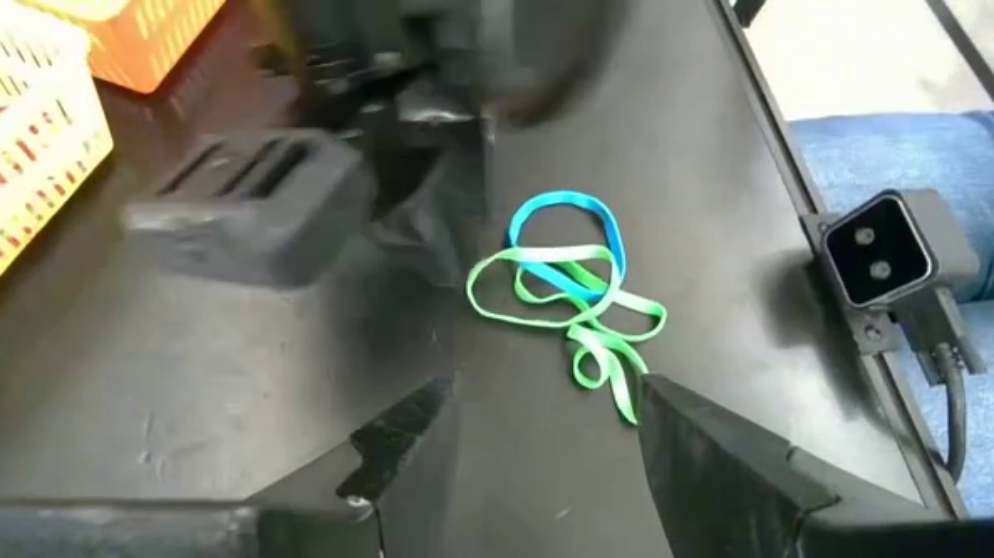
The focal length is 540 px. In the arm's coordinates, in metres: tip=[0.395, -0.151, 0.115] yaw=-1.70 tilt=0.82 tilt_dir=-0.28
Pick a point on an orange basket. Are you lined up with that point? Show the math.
Orange basket: pixel (143, 32)
Going straight down, the gripper lands at: (467, 485)
Error right in the image ≈ -0.152 m
Error up in the image ≈ 0.185 m
Image right, in the arm's axes = (cos(yaw), sin(yaw)) = (cos(-1.70), sin(-1.70)) = (-0.129, -0.992)
Image up, in the arm's axes = (-sin(yaw), cos(yaw)) = (0.992, -0.129)
Move = error right × image right + error up × image up = -0.152 × (-0.129, -0.992) + 0.185 × (0.992, -0.129) = (0.203, 0.127) m
Goal = tip + move = (0.395, -0.151) + (0.203, 0.127) = (0.598, -0.024) m
Length of the move = √(0.203² + 0.127²) = 0.239 m
Lined up (within 0.02 m)? 0.239 ≥ 0.02, so no
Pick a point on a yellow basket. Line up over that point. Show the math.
Yellow basket: pixel (20, 168)
Going straight down, the gripper lands at: (467, 485)
Error right in the image ≈ -0.176 m
Error up in the image ≈ 0.107 m
Image right, in the arm's axes = (cos(yaw), sin(yaw)) = (cos(-1.70), sin(-1.70)) = (-0.129, -0.992)
Image up, in the arm's axes = (-sin(yaw), cos(yaw)) = (0.992, -0.129)
Move = error right × image right + error up × image up = -0.176 × (-0.129, -0.992) + 0.107 × (0.992, -0.129) = (0.129, 0.161) m
Goal = tip + move = (0.395, -0.151) + (0.129, 0.161) = (0.524, 0.010) m
Length of the move = √(0.129² + 0.161²) = 0.206 m
Lined up already (within 0.02 m)? 0.206 ≥ 0.02, so no
